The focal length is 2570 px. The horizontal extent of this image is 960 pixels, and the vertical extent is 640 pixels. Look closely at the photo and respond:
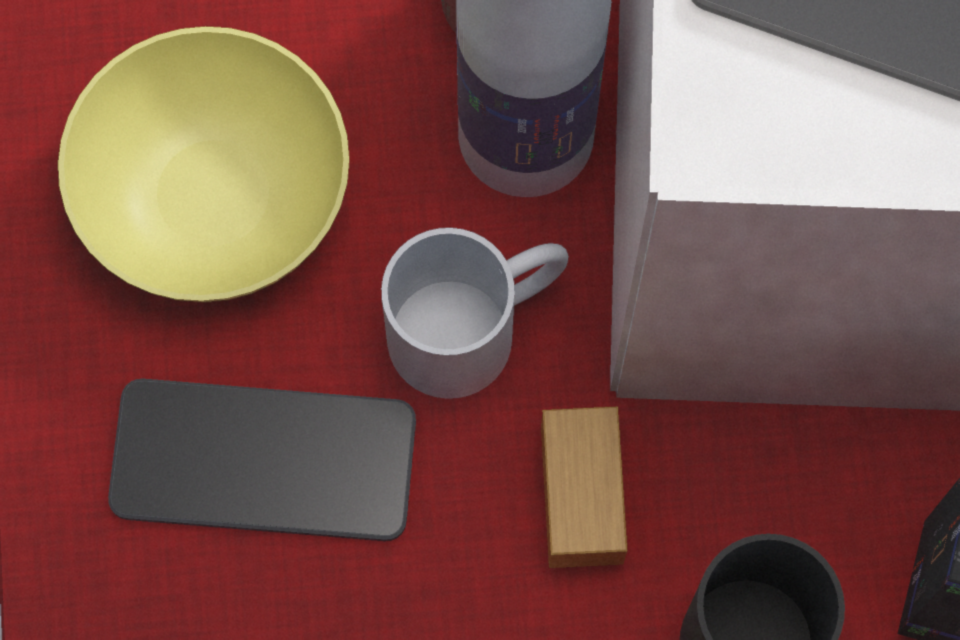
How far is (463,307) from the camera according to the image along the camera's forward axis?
4.608 ft

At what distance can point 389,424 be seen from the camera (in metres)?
1.38

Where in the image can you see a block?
(583,487)

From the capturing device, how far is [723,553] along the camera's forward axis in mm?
1257

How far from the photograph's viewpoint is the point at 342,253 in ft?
4.65

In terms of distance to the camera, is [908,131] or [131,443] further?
[131,443]

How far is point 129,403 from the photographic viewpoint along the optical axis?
4.542ft

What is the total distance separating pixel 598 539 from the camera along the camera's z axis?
4.377 ft

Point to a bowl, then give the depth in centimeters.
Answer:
(203, 164), 142.8 centimeters

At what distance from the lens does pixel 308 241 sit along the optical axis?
1385 millimetres

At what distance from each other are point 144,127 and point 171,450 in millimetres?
184

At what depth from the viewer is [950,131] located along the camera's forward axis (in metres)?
1.09

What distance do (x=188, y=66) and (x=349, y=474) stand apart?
244 mm

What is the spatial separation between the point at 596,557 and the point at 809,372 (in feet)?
0.48

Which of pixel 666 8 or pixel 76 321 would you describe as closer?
pixel 666 8

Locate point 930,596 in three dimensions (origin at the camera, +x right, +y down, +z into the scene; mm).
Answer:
(221, 136, 1262)

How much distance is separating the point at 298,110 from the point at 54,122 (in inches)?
5.54

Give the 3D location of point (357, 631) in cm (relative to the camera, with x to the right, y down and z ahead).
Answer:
(-6.5, 16.5, 135.8)

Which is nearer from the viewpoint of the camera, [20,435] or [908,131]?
[908,131]
